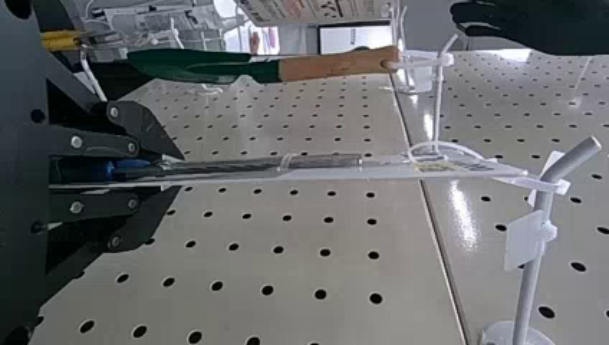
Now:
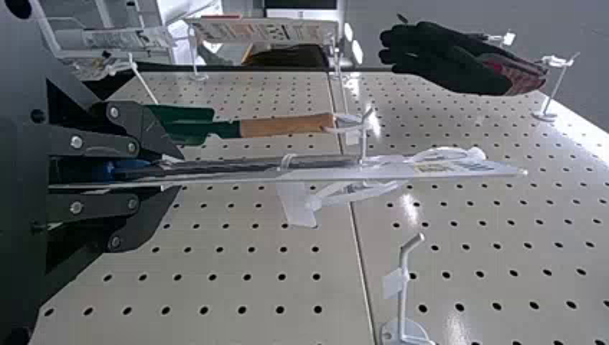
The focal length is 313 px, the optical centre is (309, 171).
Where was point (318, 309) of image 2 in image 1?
[376, 298]
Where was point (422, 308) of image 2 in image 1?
[545, 311]
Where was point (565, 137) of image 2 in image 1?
out of view
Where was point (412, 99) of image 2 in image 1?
[490, 73]
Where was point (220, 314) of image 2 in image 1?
[238, 292]
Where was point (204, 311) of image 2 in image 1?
[218, 288]
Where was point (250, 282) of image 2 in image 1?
[282, 256]
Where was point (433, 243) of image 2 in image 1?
hidden
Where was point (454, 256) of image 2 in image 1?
[586, 243]
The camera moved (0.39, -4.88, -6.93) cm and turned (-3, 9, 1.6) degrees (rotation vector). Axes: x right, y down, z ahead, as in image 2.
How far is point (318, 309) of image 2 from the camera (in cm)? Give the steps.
Same point in image 1: (376, 298)
Lens distortion: small
Corrected for the turn = (376, 298) rotated by (3, -9, -1.6) degrees = (328, 276)
Parallax in y = 276 - 309 = -33 px
Pixels from centre = 276 - 171 = 105 px
Depth = (focal length × move down - pixels from centre × move ahead) / parallax = (313 × (-4.88) - 105 × (-6.93)) / (-33) = (-1527.44 - (-727.65)) / (-33) = -799.79 / (-33) = 24.2 cm
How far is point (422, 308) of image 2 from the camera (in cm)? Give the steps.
Same point in image 1: (545, 311)
Lens distortion: small
Corrected for the turn = (545, 311) rotated by (3, -9, -1.6) degrees = (475, 274)
Parallax in x = 475 - 422 = 53 px
Pixels from centre = 475 - 309 = 166 px
Depth = (focal length × move right - pixels from centre × move ahead) / parallax = (313 × 0.39 - 166 × (-6.93)) / 53 = (122.07 - (-1150.38)) / 53 = 1272.45 / 53 = 24.0 cm
